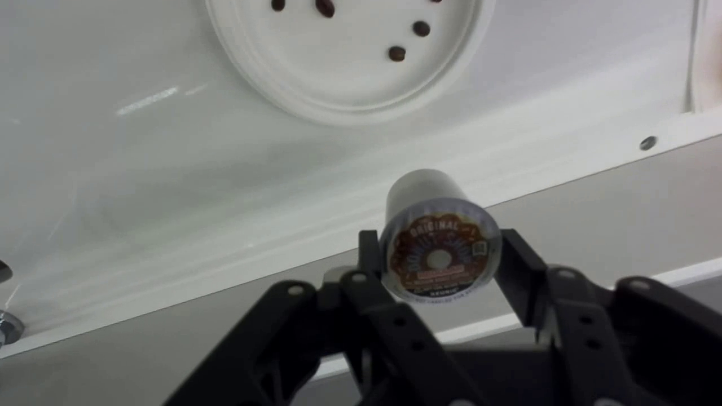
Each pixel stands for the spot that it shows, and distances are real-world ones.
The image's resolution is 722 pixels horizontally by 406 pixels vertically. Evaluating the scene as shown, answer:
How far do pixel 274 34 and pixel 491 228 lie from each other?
0.16 m

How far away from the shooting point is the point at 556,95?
27.8 centimetres

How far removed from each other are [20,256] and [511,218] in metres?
0.40

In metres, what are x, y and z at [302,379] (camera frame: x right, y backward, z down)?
(-0.017, -0.115, 0.048)

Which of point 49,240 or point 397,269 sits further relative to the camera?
point 49,240

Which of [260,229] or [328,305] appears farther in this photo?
[260,229]

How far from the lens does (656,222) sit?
0.958ft

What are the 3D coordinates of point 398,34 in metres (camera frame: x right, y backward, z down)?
(0.020, -0.239, -0.099)

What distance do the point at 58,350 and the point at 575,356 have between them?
0.49 metres

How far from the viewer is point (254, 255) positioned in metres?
0.35

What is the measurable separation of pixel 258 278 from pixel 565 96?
11.14 inches

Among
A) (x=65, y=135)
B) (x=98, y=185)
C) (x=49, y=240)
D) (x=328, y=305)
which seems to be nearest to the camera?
(x=328, y=305)

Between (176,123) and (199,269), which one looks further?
(199,269)

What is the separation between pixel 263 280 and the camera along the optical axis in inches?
14.85

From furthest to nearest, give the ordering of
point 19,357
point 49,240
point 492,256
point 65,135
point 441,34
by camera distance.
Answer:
1. point 19,357
2. point 49,240
3. point 65,135
4. point 441,34
5. point 492,256

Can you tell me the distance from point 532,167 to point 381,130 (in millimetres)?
124

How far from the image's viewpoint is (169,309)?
0.39 m

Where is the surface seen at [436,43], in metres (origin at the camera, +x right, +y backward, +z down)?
(0.043, -0.242, -0.096)

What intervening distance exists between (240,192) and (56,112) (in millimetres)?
121

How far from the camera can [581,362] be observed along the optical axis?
8.1 centimetres

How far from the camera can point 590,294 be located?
4.51 inches

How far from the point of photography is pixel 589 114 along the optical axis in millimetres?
290

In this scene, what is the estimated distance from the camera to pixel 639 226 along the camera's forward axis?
0.962 ft
